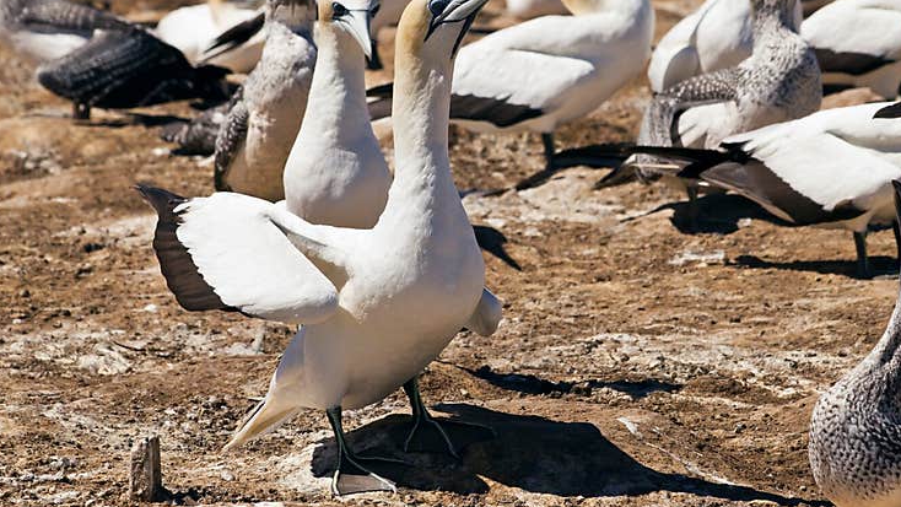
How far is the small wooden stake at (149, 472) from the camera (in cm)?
567.6
